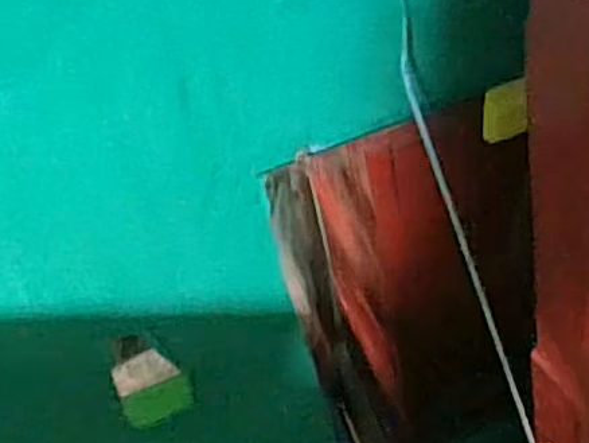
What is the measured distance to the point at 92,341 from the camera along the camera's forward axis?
3.109 feet

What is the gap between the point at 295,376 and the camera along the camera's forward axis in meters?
1.17

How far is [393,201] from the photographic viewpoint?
1.23 metres

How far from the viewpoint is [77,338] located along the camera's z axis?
93.4cm

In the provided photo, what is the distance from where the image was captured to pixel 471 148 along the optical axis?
36.55 inches

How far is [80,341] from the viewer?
938 millimetres

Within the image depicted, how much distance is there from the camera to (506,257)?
0.94m
